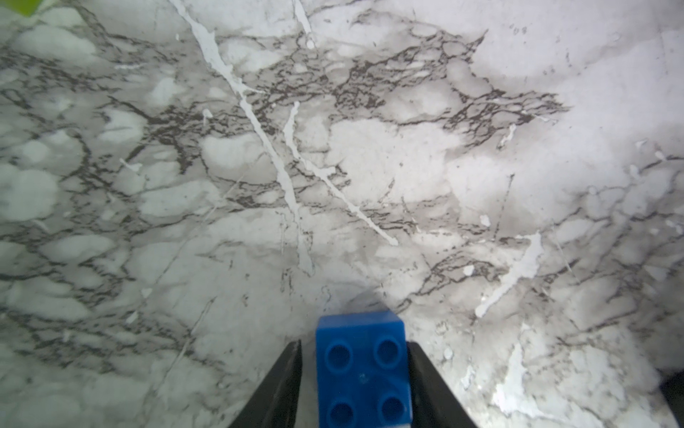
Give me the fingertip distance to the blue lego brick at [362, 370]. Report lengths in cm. 1.9 centimetres
